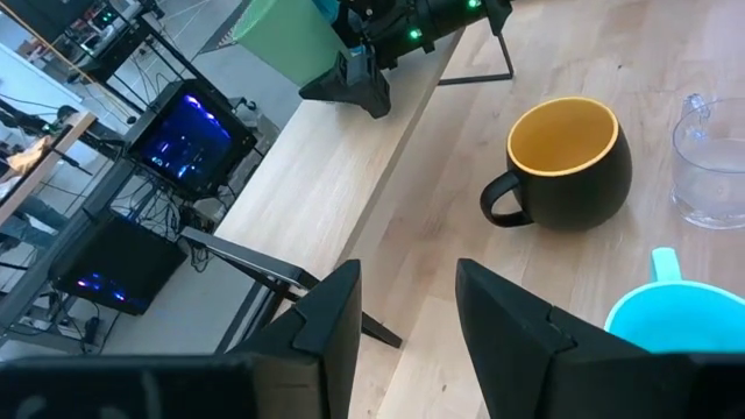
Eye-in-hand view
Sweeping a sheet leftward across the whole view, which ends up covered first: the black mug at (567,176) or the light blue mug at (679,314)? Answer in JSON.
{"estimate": "the light blue mug"}
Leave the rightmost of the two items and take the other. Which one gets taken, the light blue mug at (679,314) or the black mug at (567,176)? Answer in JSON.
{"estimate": "the black mug"}
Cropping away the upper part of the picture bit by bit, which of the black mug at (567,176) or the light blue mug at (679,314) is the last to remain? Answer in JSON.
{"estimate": "the light blue mug"}
